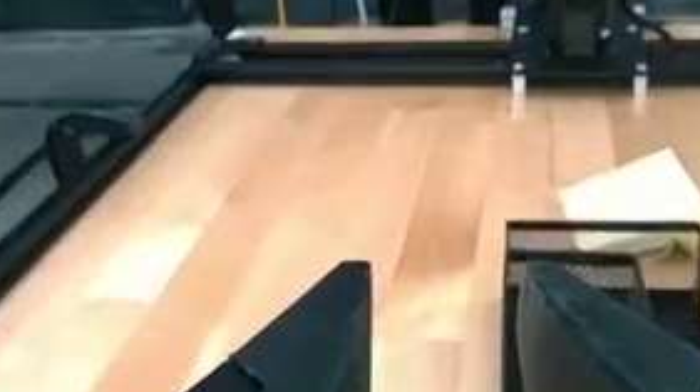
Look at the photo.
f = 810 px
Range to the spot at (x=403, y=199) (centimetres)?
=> Approximately 57.8 cm.
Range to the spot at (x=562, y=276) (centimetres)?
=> Approximately 9.9 cm.
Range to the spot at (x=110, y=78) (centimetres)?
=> Approximately 337.0 cm.
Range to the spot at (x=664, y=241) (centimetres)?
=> Approximately 42.7 cm.
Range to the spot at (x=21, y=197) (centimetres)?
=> Approximately 253.8 cm.
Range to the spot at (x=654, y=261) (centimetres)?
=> Approximately 43.0 cm.
